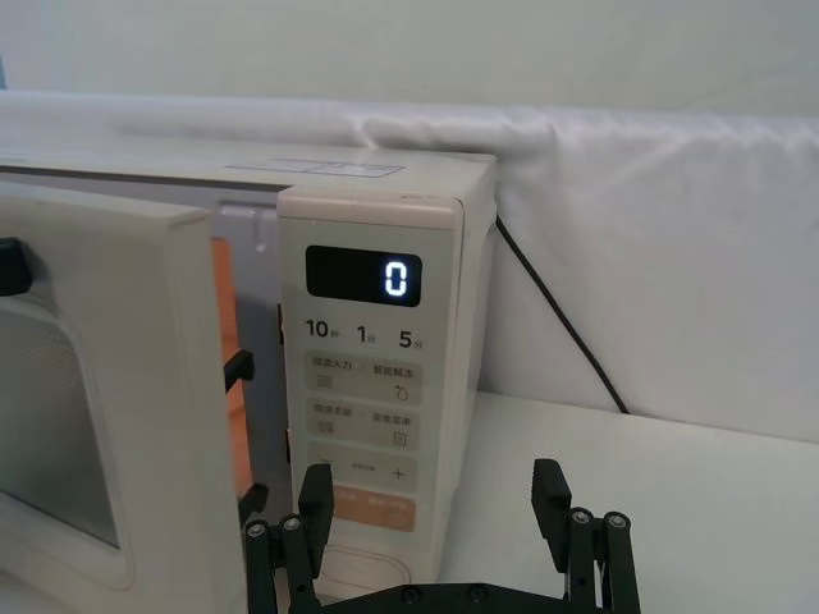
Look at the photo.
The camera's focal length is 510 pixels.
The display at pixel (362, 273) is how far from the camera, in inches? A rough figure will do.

Close to 9 in.

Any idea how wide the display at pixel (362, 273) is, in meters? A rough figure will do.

Best guess: 0.02 m.

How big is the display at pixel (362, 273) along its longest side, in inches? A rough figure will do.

About 2 in, I think.

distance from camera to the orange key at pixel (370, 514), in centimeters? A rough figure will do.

Estimated at 27 cm.

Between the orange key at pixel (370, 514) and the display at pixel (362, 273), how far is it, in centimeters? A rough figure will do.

Roughly 13 cm.

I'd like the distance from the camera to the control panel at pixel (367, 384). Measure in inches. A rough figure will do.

Maybe 9 in.

